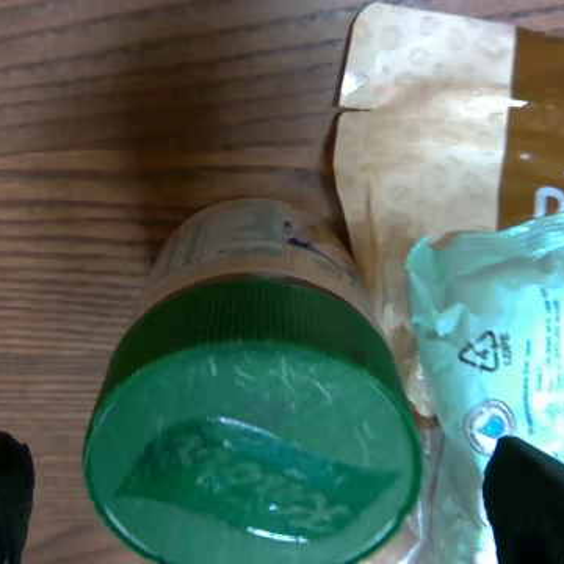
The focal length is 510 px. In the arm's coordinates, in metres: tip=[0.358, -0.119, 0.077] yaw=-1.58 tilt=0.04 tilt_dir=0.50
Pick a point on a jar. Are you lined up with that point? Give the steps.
Jar: at (253, 456)
Going straight down, the gripper lands at: (240, 463)
Error right in the picture ≈ 0.003 m
Error up in the picture ≈ 0.003 m
Picture right, in the arm's axes = (cos(yaw), sin(yaw)) = (cos(-1.58), sin(-1.58)) = (-0.009, -1.000)
Picture up, in the arm's axes = (-sin(yaw), cos(yaw)) = (1.000, -0.009)
Move = error right × picture right + error up × picture up = 0.003 × (-0.009, -1.000) + 0.003 × (1.000, -0.009) = (0.003, -0.003) m
Goal = tip + move = (0.358, -0.119) + (0.003, -0.003) = (0.361, -0.122) m
Distance to move = √(0.003² + (-0.003)²) = 0.004 m
Lined up (within 0.02 m)? 0.004 < 0.02, so yes
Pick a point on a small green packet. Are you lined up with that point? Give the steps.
Small green packet: at (560, 306)
Going straight down, the gripper lands at: (240, 463)
Error right in the picture ≈ 0.071 m
Error up in the picture ≈ 0.020 m
Picture right, in the arm's axes = (cos(yaw), sin(yaw)) = (cos(-1.58), sin(-1.58)) = (-0.009, -1.000)
Picture up, in the arm's axes = (-sin(yaw), cos(yaw)) = (1.000, -0.009)
Move = error right × picture right + error up × picture up = 0.071 × (-0.009, -1.000) + 0.020 × (1.000, -0.009) = (0.019, -0.071) m
Goal = tip + move = (0.358, -0.119) + (0.019, -0.071) = (0.377, -0.190) m
Distance to move = √(0.019² + (-0.071)²) = 0.073 m
Lined up (within 0.02 m)? 0.073 ≥ 0.02, so no
